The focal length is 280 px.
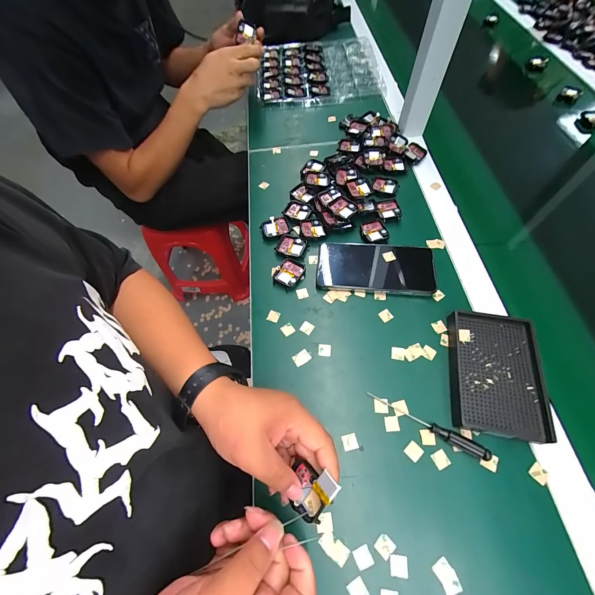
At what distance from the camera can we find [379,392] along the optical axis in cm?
33.5

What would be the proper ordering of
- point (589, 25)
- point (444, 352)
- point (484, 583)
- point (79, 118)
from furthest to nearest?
point (589, 25), point (79, 118), point (444, 352), point (484, 583)

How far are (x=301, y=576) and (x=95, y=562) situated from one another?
5.85 inches

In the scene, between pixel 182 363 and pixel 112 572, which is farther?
pixel 182 363

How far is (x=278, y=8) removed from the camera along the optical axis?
0.757 meters

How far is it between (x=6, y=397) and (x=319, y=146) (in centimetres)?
56.7

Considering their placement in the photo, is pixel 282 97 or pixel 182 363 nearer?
pixel 182 363

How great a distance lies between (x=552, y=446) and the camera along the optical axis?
300mm

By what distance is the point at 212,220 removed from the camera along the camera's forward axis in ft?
2.651

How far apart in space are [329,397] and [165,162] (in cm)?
60.5

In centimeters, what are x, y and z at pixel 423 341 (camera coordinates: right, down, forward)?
(16.1, 5.7, 36.1)

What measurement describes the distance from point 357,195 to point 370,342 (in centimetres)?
24.8

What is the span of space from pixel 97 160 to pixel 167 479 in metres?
0.612

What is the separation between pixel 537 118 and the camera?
56.55 inches

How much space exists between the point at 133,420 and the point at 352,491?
224 mm

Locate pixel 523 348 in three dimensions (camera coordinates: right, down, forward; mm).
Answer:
(269, 61, 336)

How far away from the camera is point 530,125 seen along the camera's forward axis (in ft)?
4.825

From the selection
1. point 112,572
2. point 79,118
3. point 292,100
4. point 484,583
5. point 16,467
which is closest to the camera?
point 16,467

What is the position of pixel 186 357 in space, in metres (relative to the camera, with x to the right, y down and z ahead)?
(-0.123, 0.067, 0.314)

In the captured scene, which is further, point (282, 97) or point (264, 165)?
point (282, 97)

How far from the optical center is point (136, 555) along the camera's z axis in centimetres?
22.2

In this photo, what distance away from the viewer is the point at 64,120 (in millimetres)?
494

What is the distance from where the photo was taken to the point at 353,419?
12.77 inches
